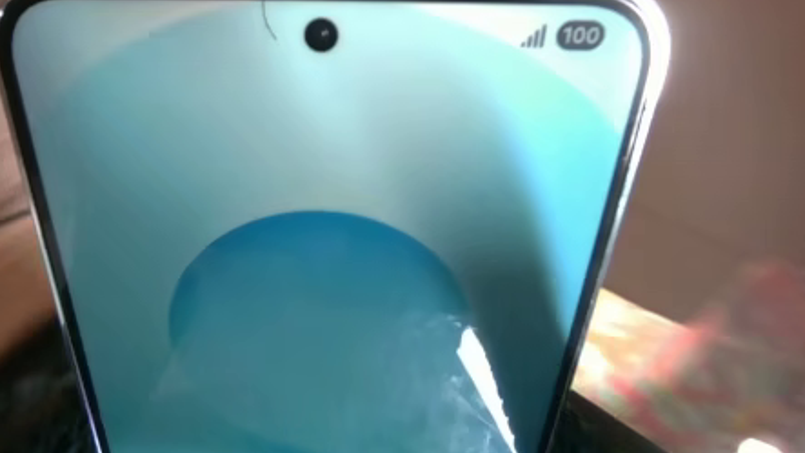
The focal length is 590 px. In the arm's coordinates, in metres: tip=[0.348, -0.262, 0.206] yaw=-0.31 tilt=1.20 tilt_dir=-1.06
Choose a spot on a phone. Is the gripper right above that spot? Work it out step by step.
Phone: at (329, 151)
Going straight down, the gripper lands at: (318, 408)
Error right in the image: about 0.023 m
Error up in the image: about 0.040 m
Image right, in the arm's axes = (cos(yaw), sin(yaw)) = (cos(-0.31), sin(-0.31)) = (0.952, -0.305)
Image up, in the arm's axes = (-sin(yaw), cos(yaw)) = (0.305, 0.952)
Move = error right * image right + error up * image up = 0.023 * (0.952, -0.305) + 0.040 * (0.305, 0.952) = (0.034, 0.031) m
Goal = tip + move = (0.348, -0.262) + (0.034, 0.031) = (0.382, -0.231) m
Distance to move = sqrt(0.034^2 + 0.031^2) = 0.046 m
Lined up (within 0.02 m)? 0.046 >= 0.02, so no
